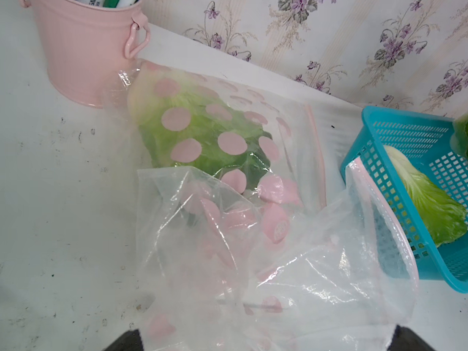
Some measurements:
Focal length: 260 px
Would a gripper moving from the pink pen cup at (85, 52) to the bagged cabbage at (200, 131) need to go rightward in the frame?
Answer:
Yes
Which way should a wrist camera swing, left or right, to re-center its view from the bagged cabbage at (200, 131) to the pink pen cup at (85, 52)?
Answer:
Left
